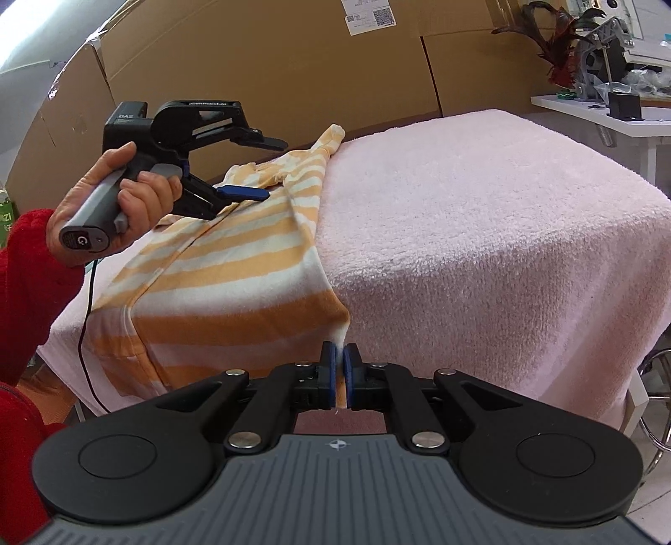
### What's the distance to point (305,19) from the camera position (centimetres)? Leave out the unit.
37.1

### Can you tell how far point (182,57) is from the camera (centimetres)? Leave out the unit.
42.1

### depth from camera for point (102,227)
Answer in centimetres. Leave out the unit.
15.5

### For point (576,101) and point (242,42), which is farther from the camera?
point (242,42)

### What's the distance to point (344,303) from the camera position (centimetres)? Leave out the unit.
14.2

### How distant is point (576,101) from point (102,227) (centimetres)? Leave out the unit.
58.1

